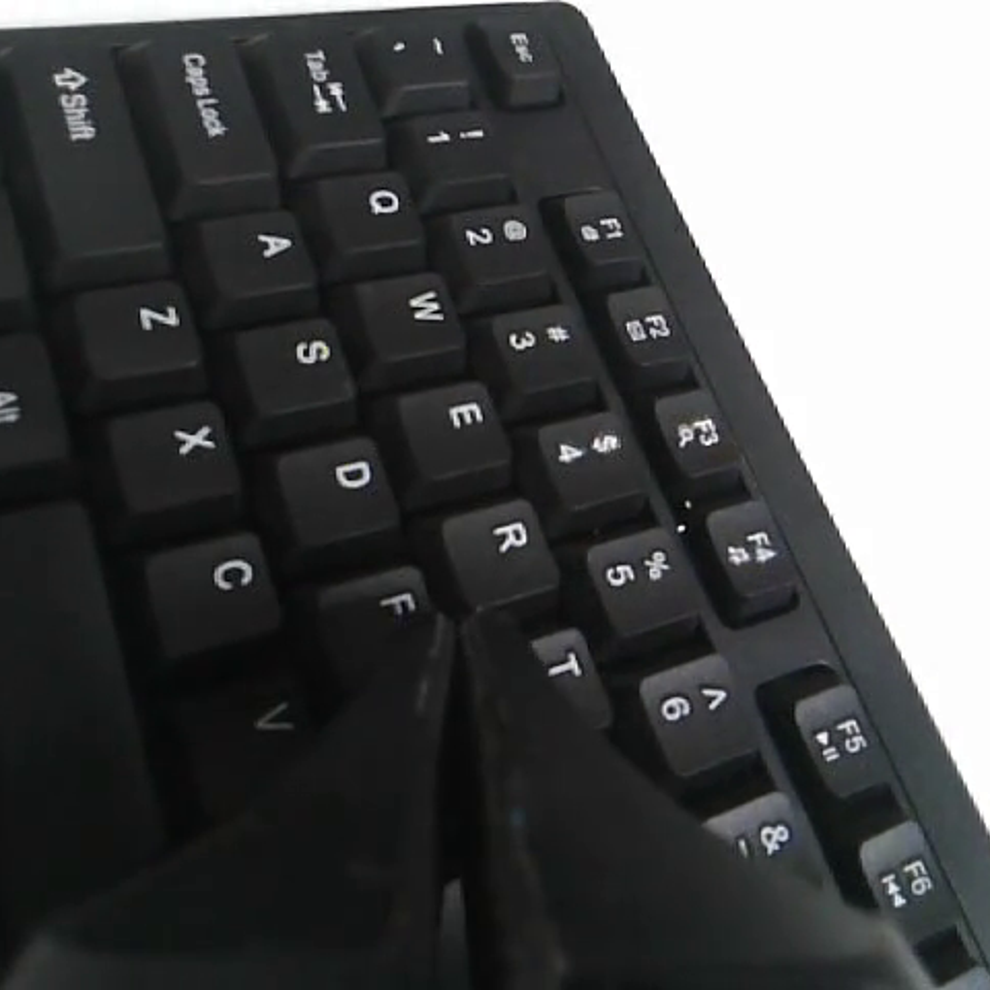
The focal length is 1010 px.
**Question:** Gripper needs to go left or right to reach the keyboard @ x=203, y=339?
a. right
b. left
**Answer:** b

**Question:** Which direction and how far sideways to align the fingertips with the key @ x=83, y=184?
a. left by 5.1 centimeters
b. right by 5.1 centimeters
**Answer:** a

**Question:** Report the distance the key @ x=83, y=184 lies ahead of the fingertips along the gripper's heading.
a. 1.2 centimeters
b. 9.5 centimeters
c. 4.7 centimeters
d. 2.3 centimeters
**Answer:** c

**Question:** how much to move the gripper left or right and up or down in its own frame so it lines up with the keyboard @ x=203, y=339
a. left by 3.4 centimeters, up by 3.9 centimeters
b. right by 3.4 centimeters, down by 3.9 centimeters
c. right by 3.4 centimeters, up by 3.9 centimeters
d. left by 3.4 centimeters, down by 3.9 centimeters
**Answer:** a

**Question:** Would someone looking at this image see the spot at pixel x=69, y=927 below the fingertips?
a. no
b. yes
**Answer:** b

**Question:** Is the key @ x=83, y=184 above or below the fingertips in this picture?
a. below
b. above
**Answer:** b

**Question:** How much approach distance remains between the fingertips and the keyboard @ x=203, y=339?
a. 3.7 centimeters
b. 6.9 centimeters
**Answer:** a

